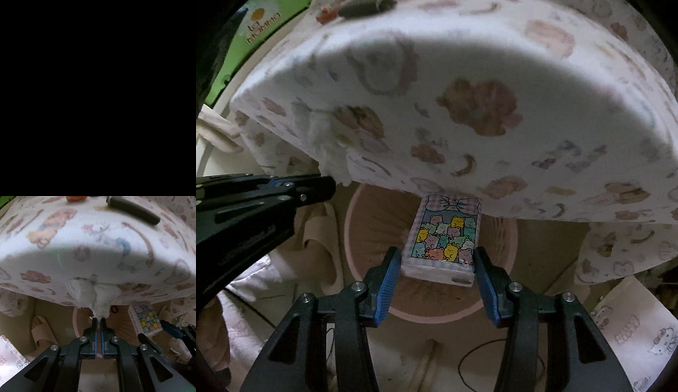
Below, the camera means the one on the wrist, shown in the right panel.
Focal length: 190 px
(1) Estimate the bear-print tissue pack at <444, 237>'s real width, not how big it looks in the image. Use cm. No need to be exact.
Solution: 5
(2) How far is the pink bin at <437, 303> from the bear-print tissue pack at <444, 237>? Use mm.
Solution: 169
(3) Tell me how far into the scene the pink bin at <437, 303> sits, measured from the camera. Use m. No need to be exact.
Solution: 0.25
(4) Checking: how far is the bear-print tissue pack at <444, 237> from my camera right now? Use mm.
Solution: 132
